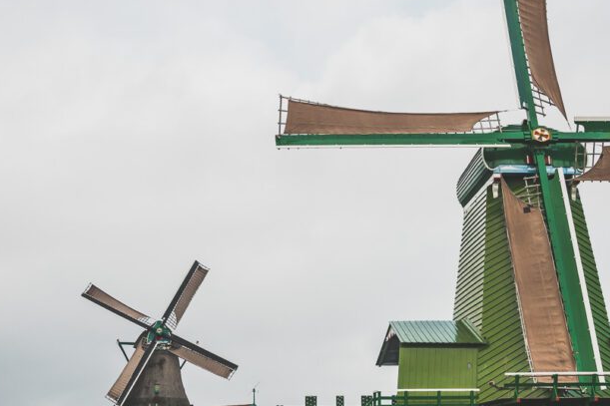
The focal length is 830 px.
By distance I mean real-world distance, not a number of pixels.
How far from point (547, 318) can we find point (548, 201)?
142 inches

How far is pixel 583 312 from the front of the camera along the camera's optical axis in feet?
75.2

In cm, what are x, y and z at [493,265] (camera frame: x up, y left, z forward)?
(-192, -575, 2512)

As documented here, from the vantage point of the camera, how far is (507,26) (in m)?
27.3

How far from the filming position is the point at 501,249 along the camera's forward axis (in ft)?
82.2

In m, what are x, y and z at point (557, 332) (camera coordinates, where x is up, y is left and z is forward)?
(-3.63, -7.06, 22.91)

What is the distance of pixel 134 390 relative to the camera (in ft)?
211

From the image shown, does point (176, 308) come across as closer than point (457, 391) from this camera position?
No

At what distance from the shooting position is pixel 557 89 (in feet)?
87.6

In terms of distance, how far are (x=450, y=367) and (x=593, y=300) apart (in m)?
4.84

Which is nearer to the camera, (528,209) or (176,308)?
(528,209)

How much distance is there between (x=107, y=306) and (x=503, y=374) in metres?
45.4

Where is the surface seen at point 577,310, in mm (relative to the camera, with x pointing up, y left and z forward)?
(-3008, -7610, 22901)

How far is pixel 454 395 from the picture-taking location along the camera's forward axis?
24.0 metres

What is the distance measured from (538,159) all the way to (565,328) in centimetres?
529

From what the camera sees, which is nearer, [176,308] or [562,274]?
[562,274]

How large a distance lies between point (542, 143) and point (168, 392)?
46518 millimetres

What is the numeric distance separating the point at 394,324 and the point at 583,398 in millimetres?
7187

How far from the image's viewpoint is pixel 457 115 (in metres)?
25.4

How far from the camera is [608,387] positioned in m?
23.2

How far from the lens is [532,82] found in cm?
2663
